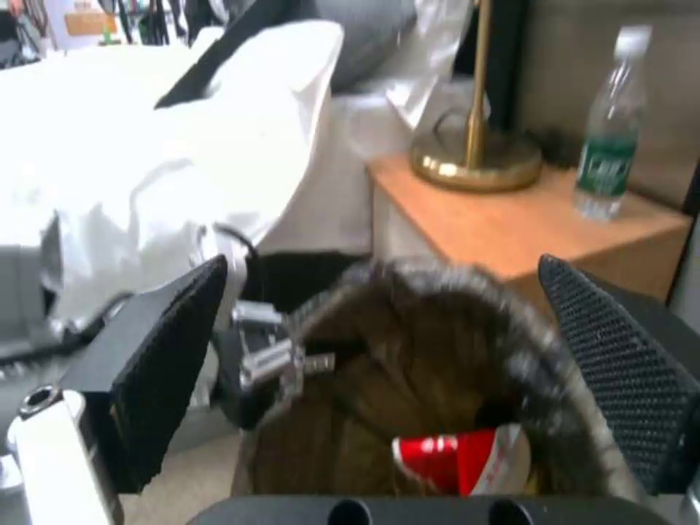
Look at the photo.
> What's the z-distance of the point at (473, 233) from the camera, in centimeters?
45.6 cm
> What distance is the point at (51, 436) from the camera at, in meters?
0.062 m
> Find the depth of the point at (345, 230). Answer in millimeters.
698 mm
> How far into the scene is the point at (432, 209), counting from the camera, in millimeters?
515 mm
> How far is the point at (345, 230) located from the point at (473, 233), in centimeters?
29.5 cm
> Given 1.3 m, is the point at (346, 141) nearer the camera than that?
yes
